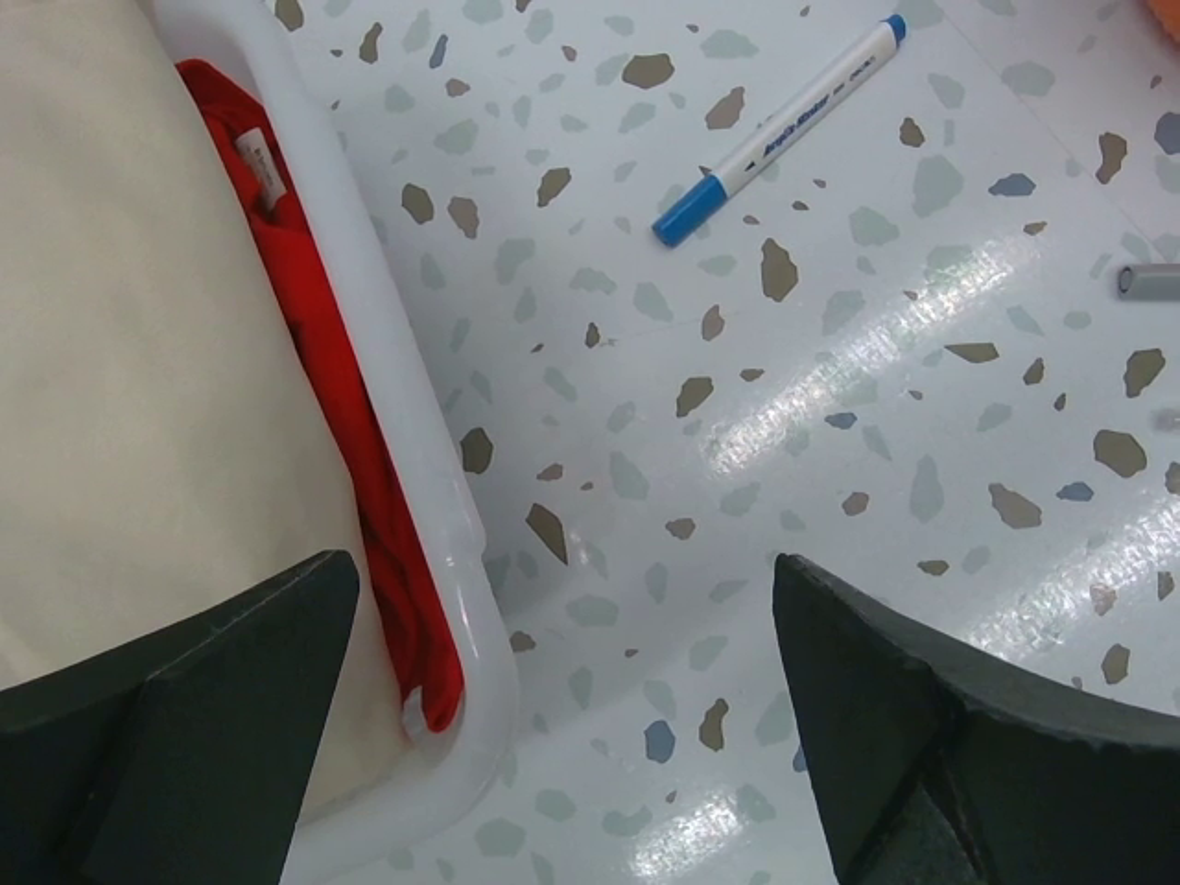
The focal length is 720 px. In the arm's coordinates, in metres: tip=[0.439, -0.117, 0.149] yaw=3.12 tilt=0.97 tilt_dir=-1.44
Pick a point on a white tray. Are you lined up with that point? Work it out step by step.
White tray: pixel (436, 784)
Spot straight below the gripper: (652, 549)
Offset right in the image ≈ -0.042 m
Offset up in the image ≈ -0.057 m
Image right, in the arm's axes = (cos(yaw), sin(yaw)) = (cos(3.12), sin(3.12)) = (-1.000, 0.022)
Image up, in the arm's axes = (-sin(yaw), cos(yaw)) = (-0.022, -1.000)
Move = offset right · image right + offset up · image up = -0.042 · (-1.000, 0.022) + (-0.057) · (-0.022, -1.000) = (0.043, 0.056) m
Target = tip + move = (0.439, -0.117) + (0.043, 0.056) = (0.482, -0.061) m
Length of the move = √(0.043² + 0.056²) = 0.071 m
Lined up (within 0.02 m)? 0.071 ≥ 0.02, so no
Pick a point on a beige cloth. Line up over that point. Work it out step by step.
Beige cloth: pixel (174, 471)
Spot straight below the gripper: (652, 549)
Offset right in the image ≈ -0.099 m
Offset up in the image ≈ 0.022 m
Image right, in the arm's axes = (cos(yaw), sin(yaw)) = (cos(3.12), sin(3.12)) = (-1.000, 0.022)
Image up, in the arm's axes = (-sin(yaw), cos(yaw)) = (-0.022, -1.000)
Move = offset right · image right + offset up · image up = -0.099 · (-1.000, 0.022) + 0.022 · (-0.022, -1.000) = (0.099, -0.024) m
Target = tip + move = (0.439, -0.117) + (0.099, -0.024) = (0.538, -0.141) m
Length of the move = √(0.099² + (-0.024)²) = 0.102 m
Lined up already (within 0.02 m)? 0.102 ≥ 0.02, so no
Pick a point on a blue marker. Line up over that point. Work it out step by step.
Blue marker: pixel (878, 45)
Spot straight below the gripper: (652, 549)
Offset right in the image ≈ 0.090 m
Offset up in the image ≈ 0.193 m
Image right, in the arm's axes = (cos(yaw), sin(yaw)) = (cos(3.12), sin(3.12)) = (-1.000, 0.022)
Image up, in the arm's axes = (-sin(yaw), cos(yaw)) = (-0.022, -1.000)
Move = offset right · image right + offset up · image up = 0.090 · (-1.000, 0.022) + 0.193 · (-0.022, -1.000) = (-0.094, -0.191) m
Target = tip + move = (0.439, -0.117) + (-0.094, -0.191) = (0.345, -0.308) m
Length of the move = √((-0.094)² + (-0.191)²) = 0.213 m
Lined up already (within 0.02 m)? 0.213 ≥ 0.02, so no
